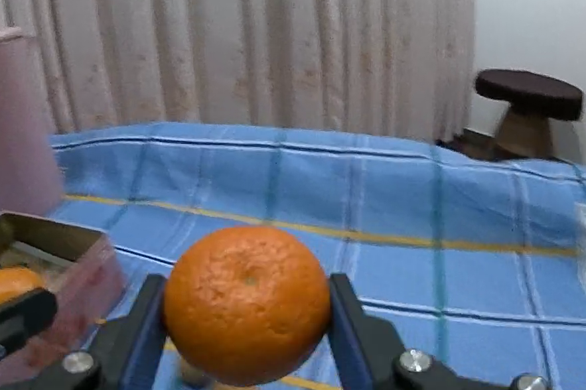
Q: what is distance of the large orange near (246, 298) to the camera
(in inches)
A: Looks like 3.8 in.
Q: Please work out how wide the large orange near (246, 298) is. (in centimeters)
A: 4.4 cm
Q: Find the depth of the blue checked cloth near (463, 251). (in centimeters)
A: Close to 30.0 cm.
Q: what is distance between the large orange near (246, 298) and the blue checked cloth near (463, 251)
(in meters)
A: About 0.275 m.
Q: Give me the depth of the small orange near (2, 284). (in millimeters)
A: Around 150 mm.
